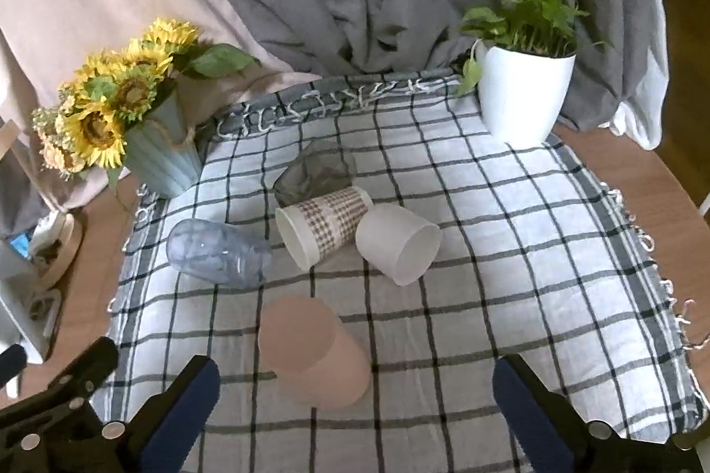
Question: Numbering the items starting from the image's left edge, which gets number 1, the white cup at (398, 242) or the sunflower vase? Format: JSON
Answer: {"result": "the sunflower vase"}

Question: Were both items moved onto the same ray from the camera without changing their distances, which would be the occluder, the patterned paper cup at (323, 225) or the pink cup at (311, 351)? Format: JSON
Answer: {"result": "the pink cup"}

Question: If someone looks at a mirrored copy of this photo, which side, right or left, should they search for the sunflower vase? Format: JSON
Answer: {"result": "right"}

Question: If this photo were turned upside down, which would then appear higher in it: the white cup at (398, 242) or the sunflower vase? Format: JSON
Answer: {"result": "the white cup"}

Question: If a portrait-mode effect kept the foreground crisp and blurred the background, which of the pink cup at (311, 351) or the sunflower vase would end up blurrier? Format: JSON
Answer: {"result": "the sunflower vase"}

